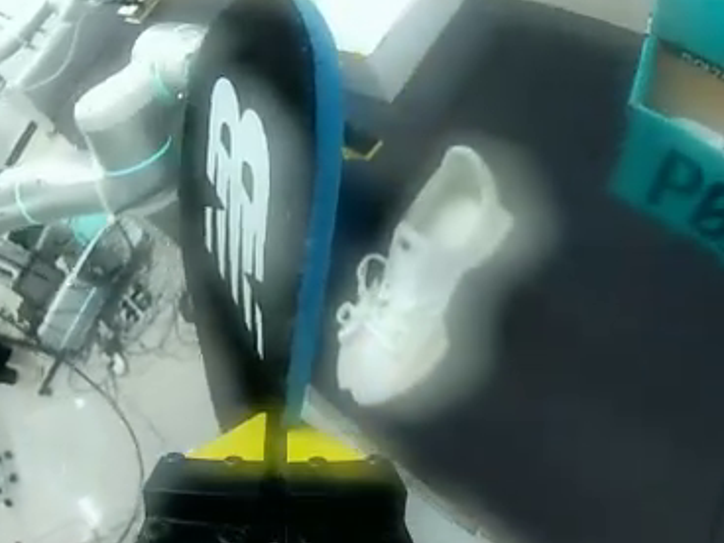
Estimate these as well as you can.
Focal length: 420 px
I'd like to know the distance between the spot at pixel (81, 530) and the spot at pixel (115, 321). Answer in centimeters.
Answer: approx. 116.6 cm
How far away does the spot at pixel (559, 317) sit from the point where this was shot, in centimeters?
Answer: approx. 42.1 cm
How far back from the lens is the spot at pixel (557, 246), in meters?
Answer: approx. 0.445 m
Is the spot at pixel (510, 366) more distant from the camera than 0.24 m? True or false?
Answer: true
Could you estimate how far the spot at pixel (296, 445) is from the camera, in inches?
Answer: approx. 4.0 in
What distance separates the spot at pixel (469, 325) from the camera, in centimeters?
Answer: approx. 45.8 cm
